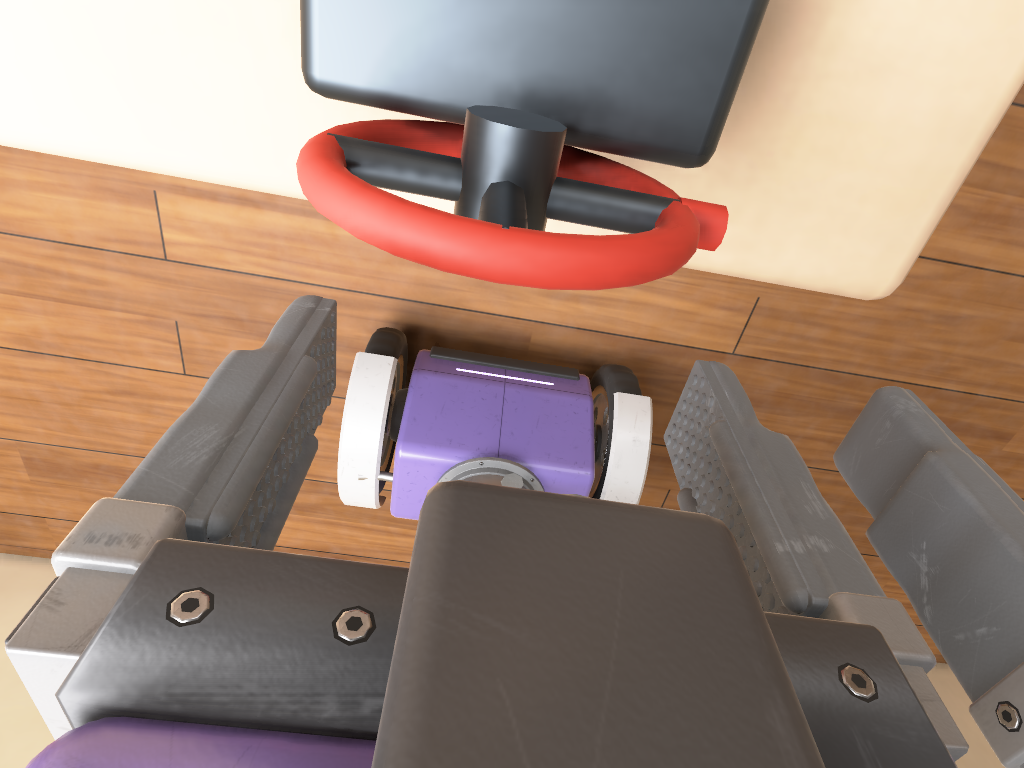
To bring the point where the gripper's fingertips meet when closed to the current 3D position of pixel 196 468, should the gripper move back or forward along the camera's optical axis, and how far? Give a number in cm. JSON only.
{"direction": "back", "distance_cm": 6.7}

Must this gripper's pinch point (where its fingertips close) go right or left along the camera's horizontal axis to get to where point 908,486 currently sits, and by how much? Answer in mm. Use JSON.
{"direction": "right", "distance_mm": 94}

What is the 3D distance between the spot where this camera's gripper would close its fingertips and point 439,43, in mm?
149

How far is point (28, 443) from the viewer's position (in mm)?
1429

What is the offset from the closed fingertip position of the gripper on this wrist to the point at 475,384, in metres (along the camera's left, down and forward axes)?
(0.067, 0.004, 0.893)

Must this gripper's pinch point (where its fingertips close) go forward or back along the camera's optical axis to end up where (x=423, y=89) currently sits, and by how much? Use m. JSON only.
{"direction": "forward", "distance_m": 0.076}

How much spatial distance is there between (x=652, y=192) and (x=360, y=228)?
0.125 m

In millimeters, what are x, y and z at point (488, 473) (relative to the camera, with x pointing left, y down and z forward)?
(39, 147, 946)

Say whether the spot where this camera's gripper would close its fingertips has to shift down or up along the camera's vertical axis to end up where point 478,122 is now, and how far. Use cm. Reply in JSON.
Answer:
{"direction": "up", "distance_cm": 8.5}

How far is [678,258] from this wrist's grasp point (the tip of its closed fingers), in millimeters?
68

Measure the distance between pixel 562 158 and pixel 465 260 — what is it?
13.1 centimetres

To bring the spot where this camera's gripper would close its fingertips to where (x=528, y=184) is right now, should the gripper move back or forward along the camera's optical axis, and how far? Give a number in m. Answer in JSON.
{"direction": "forward", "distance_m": 0.042}

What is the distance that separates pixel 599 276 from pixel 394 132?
0.128 meters

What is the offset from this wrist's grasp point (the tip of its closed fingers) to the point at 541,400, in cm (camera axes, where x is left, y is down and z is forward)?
(-5.4, 3.3, 89.6)

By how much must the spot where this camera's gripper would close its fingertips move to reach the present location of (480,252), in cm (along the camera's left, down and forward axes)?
(0.9, -3.2, -0.4)

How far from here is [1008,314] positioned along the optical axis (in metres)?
1.208

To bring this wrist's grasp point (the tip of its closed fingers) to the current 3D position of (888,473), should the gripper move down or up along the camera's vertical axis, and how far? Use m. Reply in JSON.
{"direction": "down", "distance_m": 0.026}

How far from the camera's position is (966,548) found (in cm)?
12.0

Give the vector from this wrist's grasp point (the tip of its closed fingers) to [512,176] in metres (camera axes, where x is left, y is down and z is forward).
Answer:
(0.000, -0.068, 0.039)

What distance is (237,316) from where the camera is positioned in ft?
4.021
